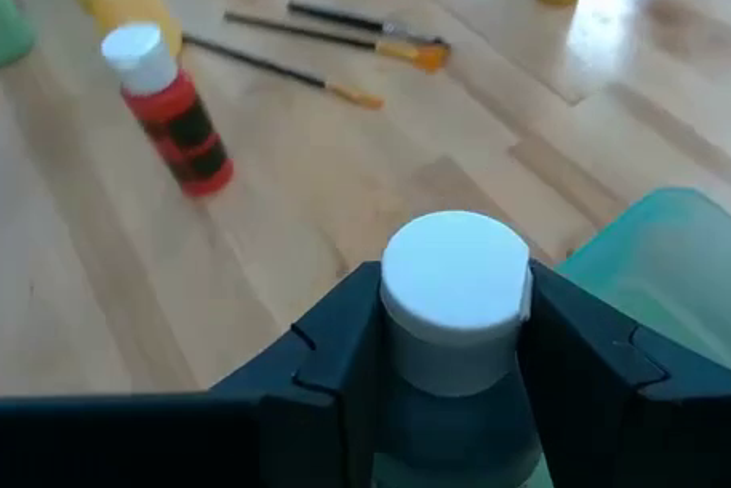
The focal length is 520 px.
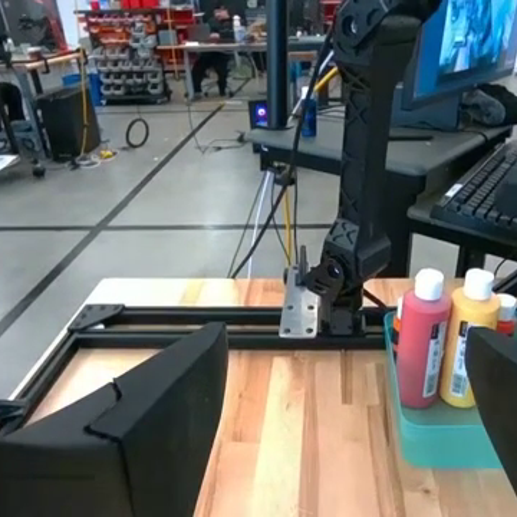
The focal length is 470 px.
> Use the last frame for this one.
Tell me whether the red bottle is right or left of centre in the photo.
right
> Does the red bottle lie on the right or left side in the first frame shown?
left
